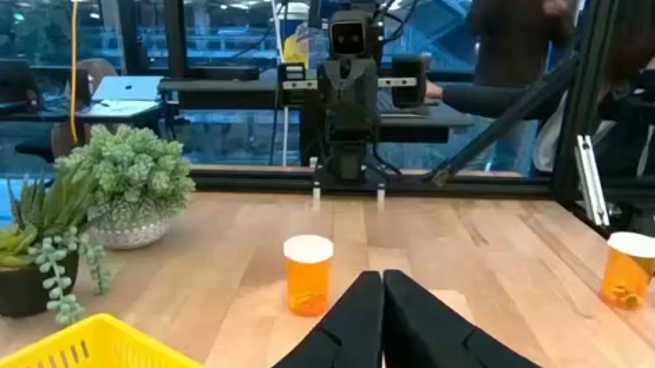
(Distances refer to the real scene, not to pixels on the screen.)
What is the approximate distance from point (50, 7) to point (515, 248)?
339.9cm

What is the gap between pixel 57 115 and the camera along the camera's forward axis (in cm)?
190.4

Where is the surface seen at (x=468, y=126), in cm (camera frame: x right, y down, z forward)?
(36.1, -14.6, 115.4)

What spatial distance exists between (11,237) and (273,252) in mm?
266

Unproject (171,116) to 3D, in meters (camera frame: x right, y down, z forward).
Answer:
(-0.411, -0.175, 1.192)

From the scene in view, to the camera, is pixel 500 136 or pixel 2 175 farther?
pixel 2 175

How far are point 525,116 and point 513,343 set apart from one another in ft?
1.550

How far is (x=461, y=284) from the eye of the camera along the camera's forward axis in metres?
0.480

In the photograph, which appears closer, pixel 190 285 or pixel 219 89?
pixel 190 285

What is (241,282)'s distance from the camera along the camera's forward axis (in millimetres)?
474

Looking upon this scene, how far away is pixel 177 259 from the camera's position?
1.712 feet

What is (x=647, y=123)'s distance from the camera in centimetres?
78.5

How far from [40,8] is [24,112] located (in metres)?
1.463

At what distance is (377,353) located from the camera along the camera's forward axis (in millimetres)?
64

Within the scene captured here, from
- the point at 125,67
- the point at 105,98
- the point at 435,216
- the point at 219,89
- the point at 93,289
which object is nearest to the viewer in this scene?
the point at 93,289

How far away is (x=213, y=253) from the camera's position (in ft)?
1.772

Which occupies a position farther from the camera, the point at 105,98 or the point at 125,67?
the point at 125,67

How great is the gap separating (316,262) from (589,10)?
0.579 meters

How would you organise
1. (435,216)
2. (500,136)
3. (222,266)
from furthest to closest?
1. (500,136)
2. (435,216)
3. (222,266)

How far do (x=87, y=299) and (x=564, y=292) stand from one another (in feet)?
1.601

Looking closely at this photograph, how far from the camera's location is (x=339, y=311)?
0.260 ft

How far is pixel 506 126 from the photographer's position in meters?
0.724

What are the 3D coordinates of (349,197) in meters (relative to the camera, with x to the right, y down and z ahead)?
(0.037, 0.023, 0.753)
